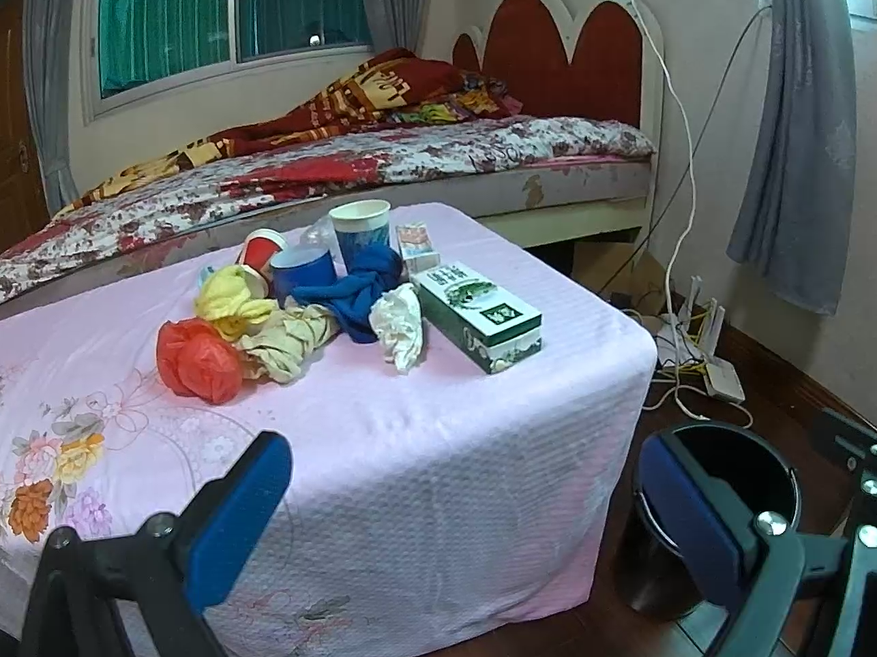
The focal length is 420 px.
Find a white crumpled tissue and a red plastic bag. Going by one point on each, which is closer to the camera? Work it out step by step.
White crumpled tissue: pixel (400, 322), depth ≈ 33.0 cm
Red plastic bag: pixel (199, 360), depth ≈ 27.9 cm
Depths: 27.9 < 33.0
Closer: red plastic bag
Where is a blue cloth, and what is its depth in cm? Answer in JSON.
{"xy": [356, 295], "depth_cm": 39.8}
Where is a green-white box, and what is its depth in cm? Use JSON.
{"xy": [482, 315], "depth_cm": 32.6}
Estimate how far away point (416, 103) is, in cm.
146.9
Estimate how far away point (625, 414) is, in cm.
34.5
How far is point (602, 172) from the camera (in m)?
1.007
